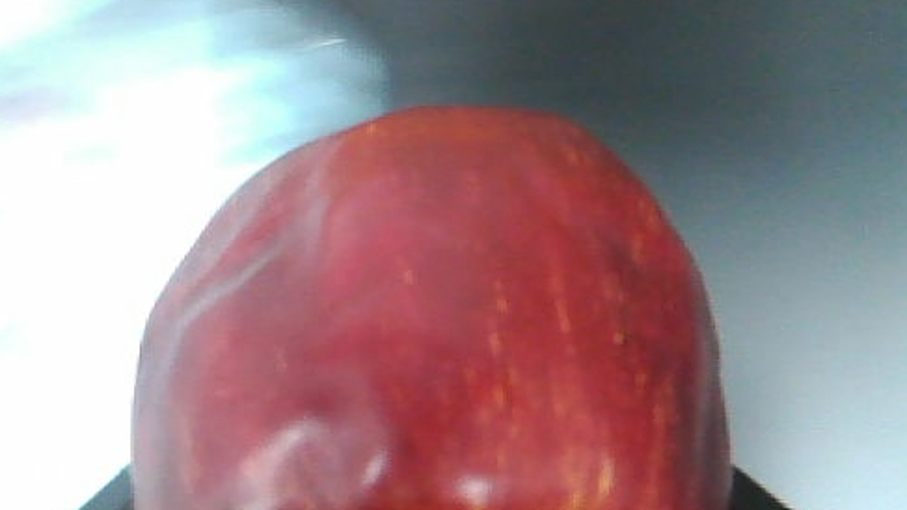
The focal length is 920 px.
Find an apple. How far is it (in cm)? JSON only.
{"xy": [433, 440], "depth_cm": 8.3}
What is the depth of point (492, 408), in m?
0.08
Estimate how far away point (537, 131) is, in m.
0.11
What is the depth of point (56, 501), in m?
0.29
